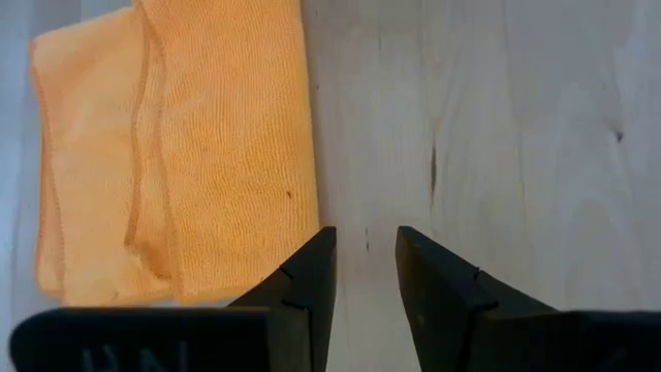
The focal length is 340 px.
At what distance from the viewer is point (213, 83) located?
193mm

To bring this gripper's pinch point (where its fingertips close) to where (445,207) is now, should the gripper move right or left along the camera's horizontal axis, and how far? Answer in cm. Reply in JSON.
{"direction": "right", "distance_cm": 4.9}

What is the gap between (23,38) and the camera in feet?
0.825

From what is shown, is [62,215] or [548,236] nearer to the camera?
[548,236]

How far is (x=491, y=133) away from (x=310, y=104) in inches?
3.98

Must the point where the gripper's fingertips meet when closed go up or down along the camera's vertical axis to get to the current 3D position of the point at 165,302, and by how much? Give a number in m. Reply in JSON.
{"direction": "down", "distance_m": 0.049}

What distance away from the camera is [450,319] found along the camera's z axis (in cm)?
6.6

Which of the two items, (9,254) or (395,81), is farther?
(9,254)

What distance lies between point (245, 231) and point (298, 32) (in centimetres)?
11.7

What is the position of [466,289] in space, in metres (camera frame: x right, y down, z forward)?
(0.026, 0.020, 0.065)

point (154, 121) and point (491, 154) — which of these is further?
point (154, 121)

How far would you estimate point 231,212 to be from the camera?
0.179 m

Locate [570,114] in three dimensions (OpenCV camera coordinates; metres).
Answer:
(0.120, -0.038, 0.167)

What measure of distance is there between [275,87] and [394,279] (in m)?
0.122

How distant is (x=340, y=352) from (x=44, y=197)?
21.8 centimetres

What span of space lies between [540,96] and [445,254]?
0.441 feet

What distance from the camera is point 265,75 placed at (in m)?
0.186

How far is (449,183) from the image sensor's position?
0.577 feet

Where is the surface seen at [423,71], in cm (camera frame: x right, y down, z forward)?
(5.0, -6.5, 18.5)

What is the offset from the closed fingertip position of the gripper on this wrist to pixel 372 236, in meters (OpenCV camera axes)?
(0.011, 0.006, 0.072)

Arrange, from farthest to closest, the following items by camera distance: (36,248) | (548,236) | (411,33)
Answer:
(36,248), (411,33), (548,236)

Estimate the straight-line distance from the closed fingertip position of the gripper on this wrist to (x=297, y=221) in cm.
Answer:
6.5

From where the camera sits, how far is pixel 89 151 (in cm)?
21.3

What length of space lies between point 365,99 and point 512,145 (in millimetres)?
82

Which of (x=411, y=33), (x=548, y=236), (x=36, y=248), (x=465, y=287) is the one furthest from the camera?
(x=36, y=248)

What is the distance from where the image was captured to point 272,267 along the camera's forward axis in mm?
169

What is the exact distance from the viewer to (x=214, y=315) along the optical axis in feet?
0.115
